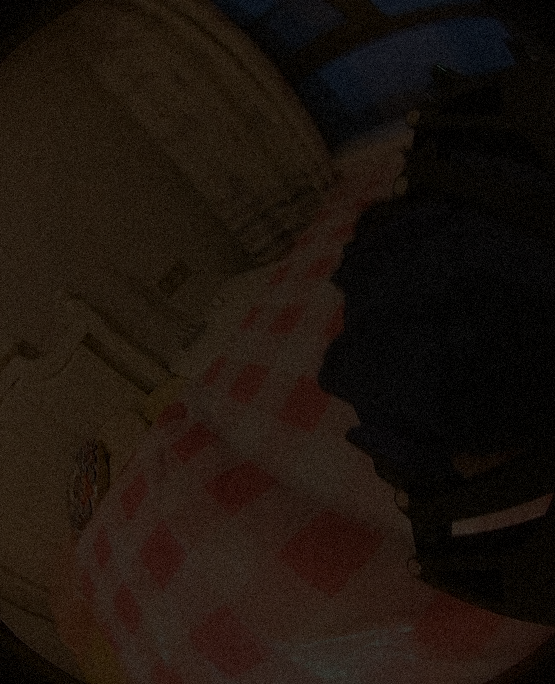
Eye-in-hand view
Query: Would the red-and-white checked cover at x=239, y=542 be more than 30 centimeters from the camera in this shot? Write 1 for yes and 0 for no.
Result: 0
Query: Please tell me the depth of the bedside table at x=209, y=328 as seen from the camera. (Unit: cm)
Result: 98.9 centimeters
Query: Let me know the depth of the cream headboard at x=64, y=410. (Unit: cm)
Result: 71.7 centimeters
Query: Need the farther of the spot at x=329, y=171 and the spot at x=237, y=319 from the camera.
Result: The spot at x=237, y=319
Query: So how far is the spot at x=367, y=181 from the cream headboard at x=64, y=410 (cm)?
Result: 125.8 centimeters
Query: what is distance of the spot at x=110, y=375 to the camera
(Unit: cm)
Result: 85.0 centimeters
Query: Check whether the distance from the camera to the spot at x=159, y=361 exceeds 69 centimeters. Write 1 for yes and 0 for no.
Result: 1
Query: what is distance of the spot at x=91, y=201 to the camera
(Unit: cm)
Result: 77.3 centimeters
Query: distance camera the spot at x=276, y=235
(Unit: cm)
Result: 100.0 centimeters
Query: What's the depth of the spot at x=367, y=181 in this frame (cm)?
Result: 58.2 centimeters
